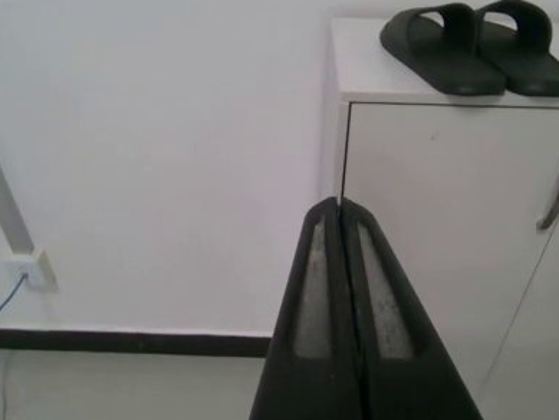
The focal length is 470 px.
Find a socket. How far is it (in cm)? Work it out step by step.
Location: (25, 263)
Opposite edges: (12, 276), (51, 267)
Apparent size = √((51 − 12)² + (276 − 267)²) = 40 px
Physical size ≈ 6.5 cm
Distance = focal length × physical size / apparent size = 470 × 6.5 / 40 = 76.4 cm
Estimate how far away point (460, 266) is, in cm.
47.7
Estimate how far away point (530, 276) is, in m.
0.488
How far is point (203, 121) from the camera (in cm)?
62.6
